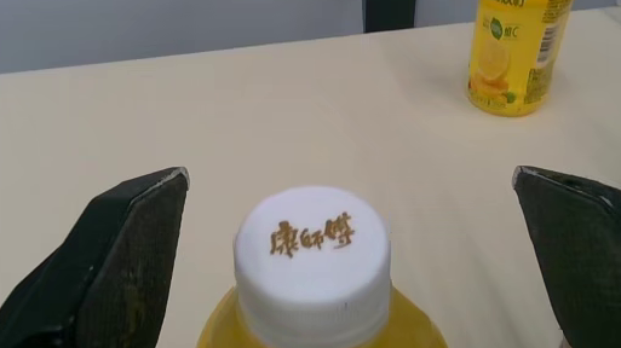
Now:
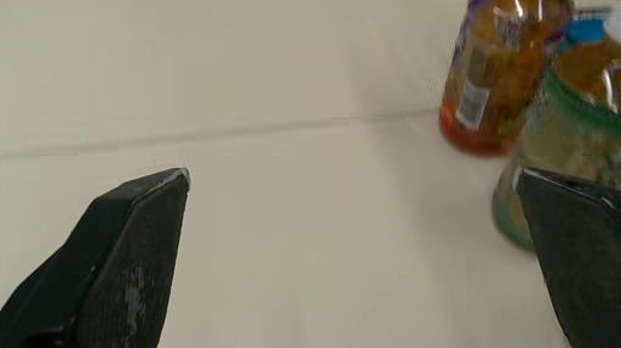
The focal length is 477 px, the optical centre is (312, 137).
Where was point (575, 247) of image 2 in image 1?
on the gripper
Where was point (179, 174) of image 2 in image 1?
on the gripper
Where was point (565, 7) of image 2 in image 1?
out of view
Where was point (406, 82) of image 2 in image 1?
out of view
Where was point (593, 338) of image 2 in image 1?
on the gripper
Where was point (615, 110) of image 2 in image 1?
out of view
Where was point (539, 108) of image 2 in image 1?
out of view
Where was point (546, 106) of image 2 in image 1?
out of view
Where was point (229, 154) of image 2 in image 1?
out of view
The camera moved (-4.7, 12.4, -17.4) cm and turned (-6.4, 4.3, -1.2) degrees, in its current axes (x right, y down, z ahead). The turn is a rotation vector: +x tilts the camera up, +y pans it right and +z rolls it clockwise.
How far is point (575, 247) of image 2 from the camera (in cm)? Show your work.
Same point in image 1: it moves with the camera, so can't triangulate
Estimated depth: about 8.1 cm
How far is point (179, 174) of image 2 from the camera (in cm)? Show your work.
Same point in image 1: it moves with the camera, so can't triangulate
Estimated depth: about 9.8 cm
